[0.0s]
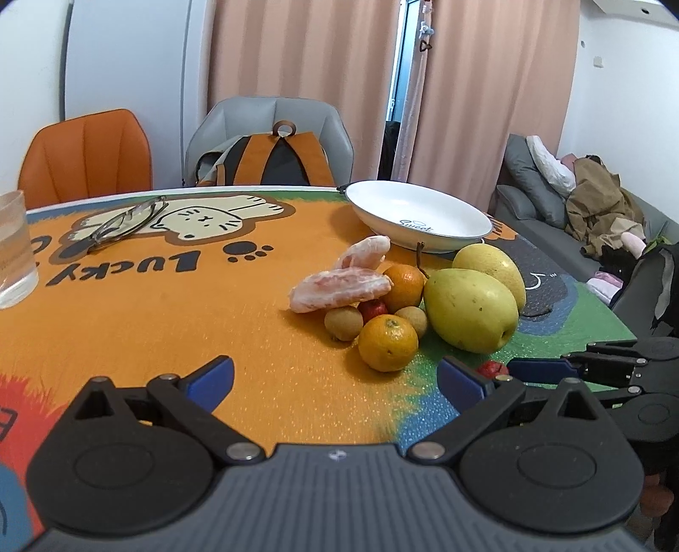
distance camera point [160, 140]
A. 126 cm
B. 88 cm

B

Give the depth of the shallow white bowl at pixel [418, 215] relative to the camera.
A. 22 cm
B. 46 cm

B

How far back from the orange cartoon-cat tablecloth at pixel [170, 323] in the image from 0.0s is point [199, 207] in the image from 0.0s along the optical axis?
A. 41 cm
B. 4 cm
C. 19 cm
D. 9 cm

C

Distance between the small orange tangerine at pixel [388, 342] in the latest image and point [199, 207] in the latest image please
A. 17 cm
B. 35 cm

B

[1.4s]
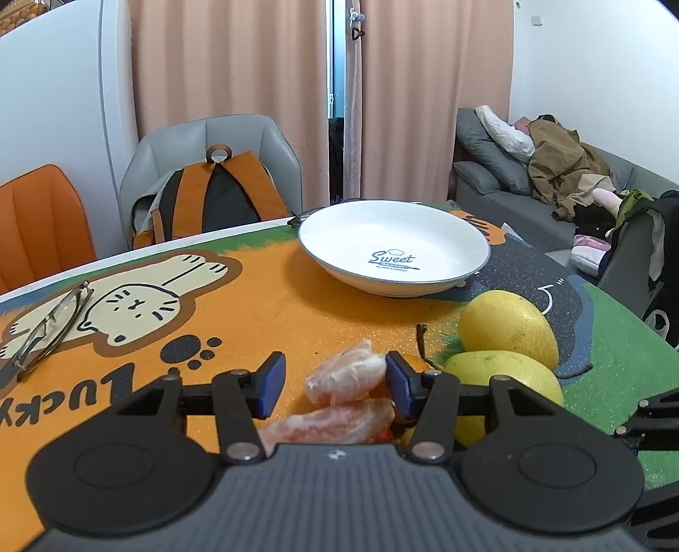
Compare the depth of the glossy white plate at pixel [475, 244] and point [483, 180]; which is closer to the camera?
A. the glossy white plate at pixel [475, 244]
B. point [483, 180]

A

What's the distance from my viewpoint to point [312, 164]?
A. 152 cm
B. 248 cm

A

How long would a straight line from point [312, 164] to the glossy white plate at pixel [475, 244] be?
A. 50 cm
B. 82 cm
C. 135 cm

C

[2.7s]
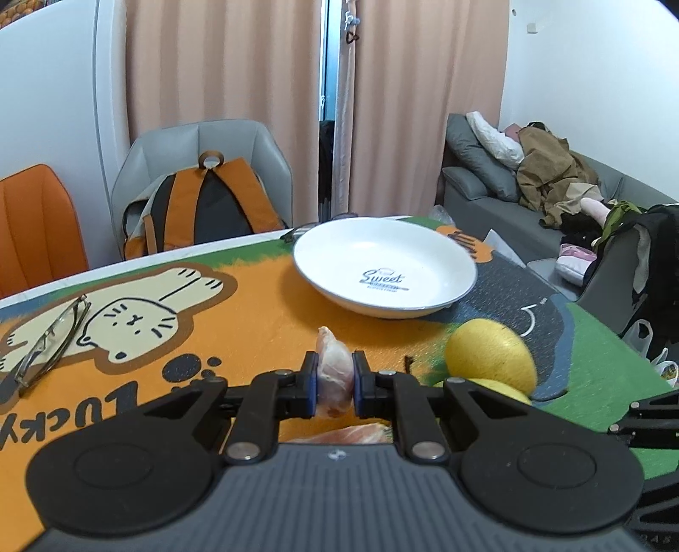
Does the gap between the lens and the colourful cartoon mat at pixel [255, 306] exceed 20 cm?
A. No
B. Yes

B

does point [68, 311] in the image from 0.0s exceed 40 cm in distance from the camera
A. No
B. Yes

A

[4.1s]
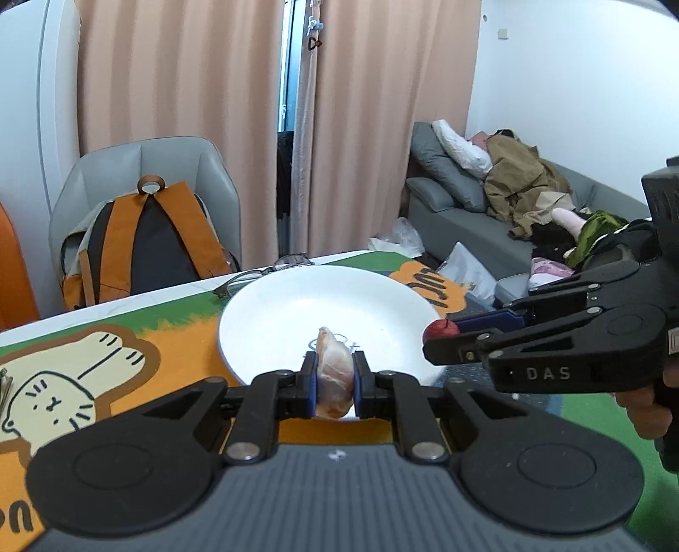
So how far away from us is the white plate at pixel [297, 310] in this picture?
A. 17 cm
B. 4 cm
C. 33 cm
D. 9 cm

C

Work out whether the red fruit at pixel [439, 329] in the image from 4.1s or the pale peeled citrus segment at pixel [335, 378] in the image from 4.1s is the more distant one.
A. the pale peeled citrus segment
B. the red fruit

B

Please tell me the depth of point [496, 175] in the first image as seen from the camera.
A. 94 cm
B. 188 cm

B

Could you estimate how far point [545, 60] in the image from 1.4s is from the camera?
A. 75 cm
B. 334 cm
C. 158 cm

C

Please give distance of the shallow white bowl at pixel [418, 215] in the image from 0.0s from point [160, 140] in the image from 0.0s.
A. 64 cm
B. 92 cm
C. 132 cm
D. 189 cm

B

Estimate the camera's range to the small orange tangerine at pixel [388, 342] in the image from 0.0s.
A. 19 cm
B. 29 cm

A

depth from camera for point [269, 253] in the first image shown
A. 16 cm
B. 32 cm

B

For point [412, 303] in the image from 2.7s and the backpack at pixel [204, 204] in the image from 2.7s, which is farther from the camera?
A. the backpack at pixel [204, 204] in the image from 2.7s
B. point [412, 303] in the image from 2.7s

A

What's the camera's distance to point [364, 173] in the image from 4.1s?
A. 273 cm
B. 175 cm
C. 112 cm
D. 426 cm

B

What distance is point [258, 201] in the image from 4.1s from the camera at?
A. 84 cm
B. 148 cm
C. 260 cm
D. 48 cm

B

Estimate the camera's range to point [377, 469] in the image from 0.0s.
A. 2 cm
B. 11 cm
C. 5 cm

C

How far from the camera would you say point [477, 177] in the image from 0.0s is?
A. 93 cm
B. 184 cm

B

